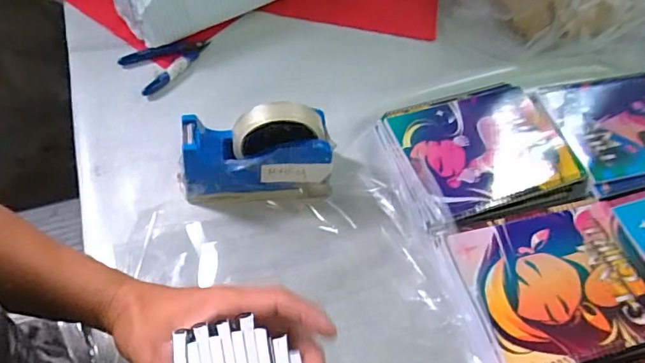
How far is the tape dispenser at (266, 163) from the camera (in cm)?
49.8
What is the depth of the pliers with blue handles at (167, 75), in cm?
61.9
